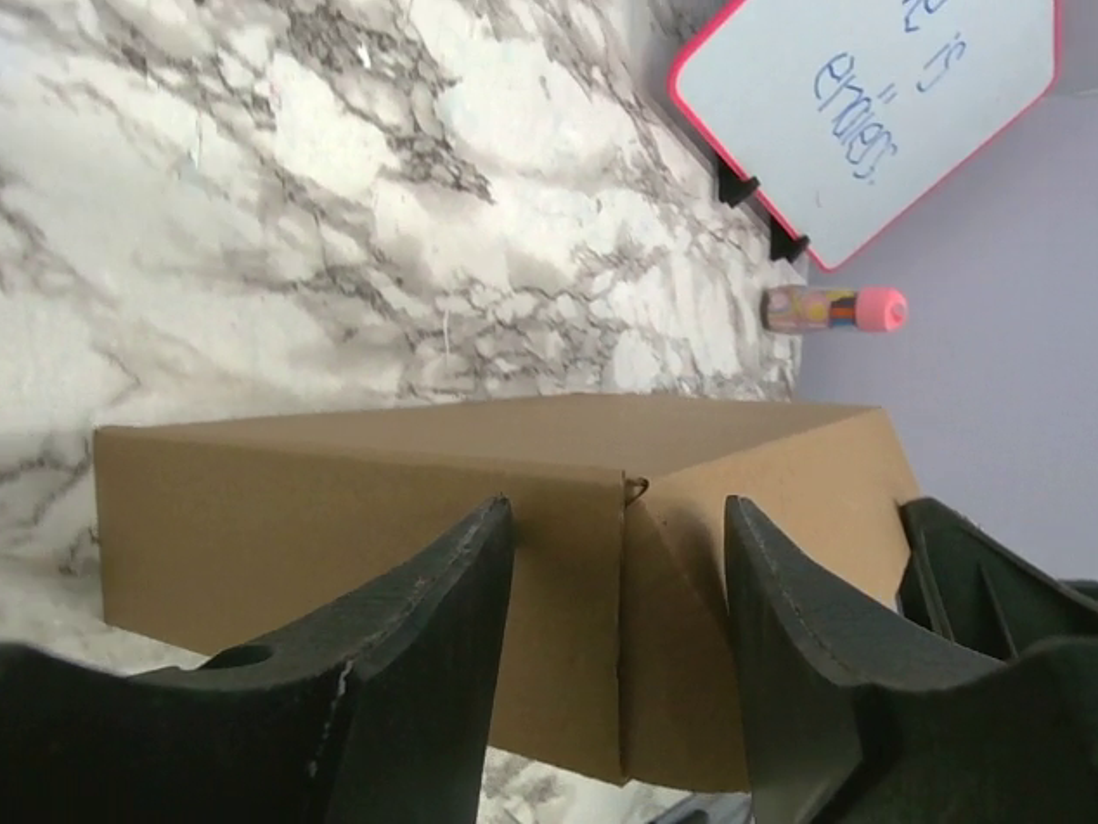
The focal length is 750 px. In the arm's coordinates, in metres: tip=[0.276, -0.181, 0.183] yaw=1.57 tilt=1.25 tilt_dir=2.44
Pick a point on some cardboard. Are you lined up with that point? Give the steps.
Cardboard: at (260, 511)
Where the gripper would land if lowered straight down: (616, 512)
Offset right in the image ≈ -0.009 m
Offset up in the image ≈ -0.007 m
Image right, in the arm's axes = (cos(yaw), sin(yaw)) = (cos(1.57), sin(1.57)) = (0.001, 1.000)
Image up, in the arm's axes = (-sin(yaw), cos(yaw)) = (-1.000, 0.001)
Move = offset right * image right + offset up * image up = -0.009 * (0.001, 1.000) + (-0.007) * (-1.000, 0.001) = (0.007, -0.009) m
Target = tip + move = (0.276, -0.181) + (0.007, -0.009) = (0.283, -0.190) m
Distance to move = sqrt(0.007^2 + (-0.009)^2) = 0.011 m
Lined up (within 0.02 m)? 0.011 < 0.02, so yes
